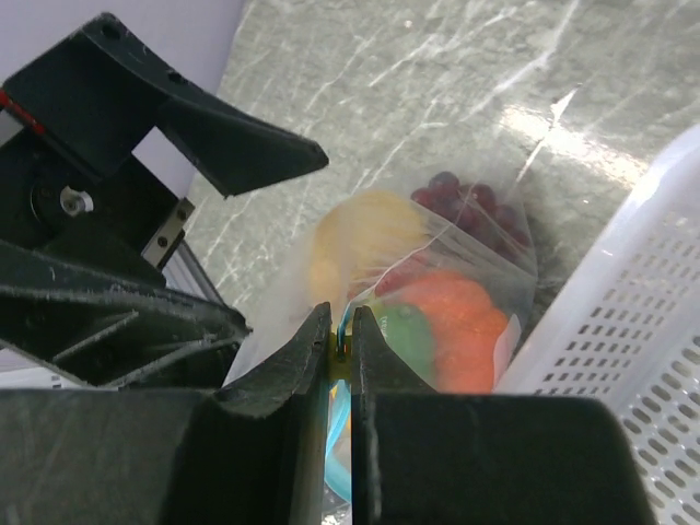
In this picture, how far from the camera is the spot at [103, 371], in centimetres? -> It's about 17.7 cm away.
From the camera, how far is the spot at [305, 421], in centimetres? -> Roughly 7.1 cm.
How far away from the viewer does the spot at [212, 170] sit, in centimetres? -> Looks like 22.3 cm.
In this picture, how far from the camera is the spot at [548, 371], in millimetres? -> Roughly 215 mm.
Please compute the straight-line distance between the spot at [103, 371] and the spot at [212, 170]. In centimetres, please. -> About 10.8 cm apart.
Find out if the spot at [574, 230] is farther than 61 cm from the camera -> no
